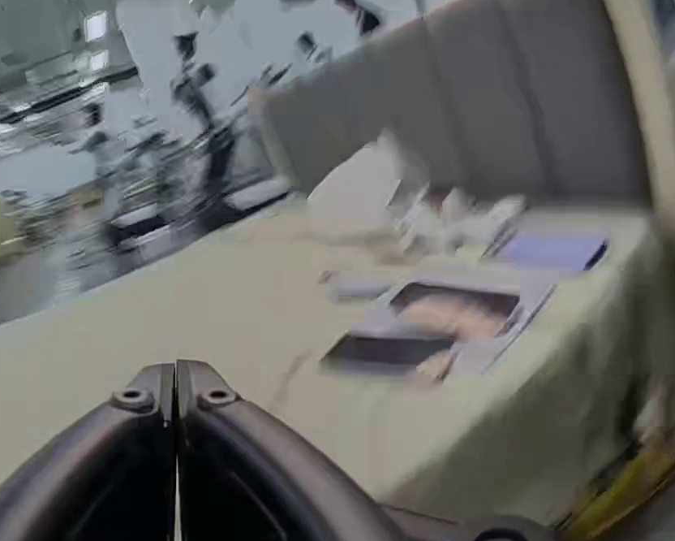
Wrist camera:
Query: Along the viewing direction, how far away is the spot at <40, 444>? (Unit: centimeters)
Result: 50.0 centimeters
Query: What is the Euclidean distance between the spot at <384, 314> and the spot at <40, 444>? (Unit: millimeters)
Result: 478 millimeters
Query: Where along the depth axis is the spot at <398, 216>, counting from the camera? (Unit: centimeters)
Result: 86.3 centimeters
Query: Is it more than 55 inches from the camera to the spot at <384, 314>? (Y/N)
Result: N
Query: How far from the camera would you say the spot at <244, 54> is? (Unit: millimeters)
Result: 3742 millimeters
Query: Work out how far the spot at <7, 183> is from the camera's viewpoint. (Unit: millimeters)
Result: 5887 millimeters
